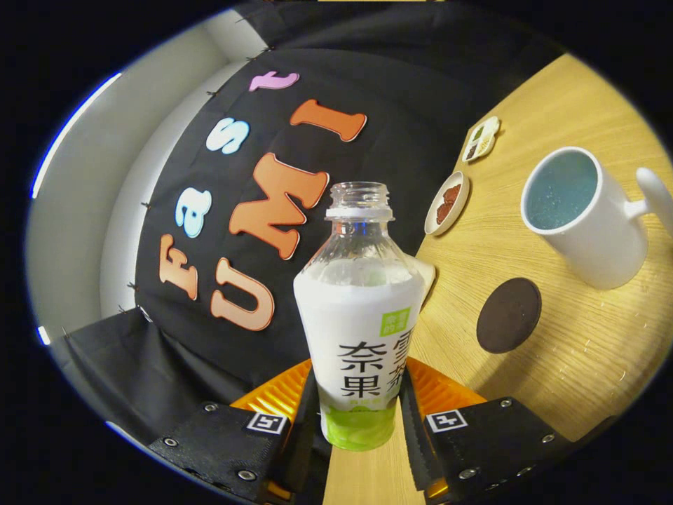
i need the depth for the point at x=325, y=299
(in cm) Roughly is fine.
8cm or so.
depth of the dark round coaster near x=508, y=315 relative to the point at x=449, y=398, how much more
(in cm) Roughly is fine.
That's about 10cm.
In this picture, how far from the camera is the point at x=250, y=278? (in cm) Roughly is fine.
80cm, roughly.
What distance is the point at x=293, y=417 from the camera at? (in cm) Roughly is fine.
I'd estimate 7cm.
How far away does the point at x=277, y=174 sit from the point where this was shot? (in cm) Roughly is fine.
Around 75cm.
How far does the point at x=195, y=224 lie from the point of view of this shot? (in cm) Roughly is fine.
Somewhere near 84cm.
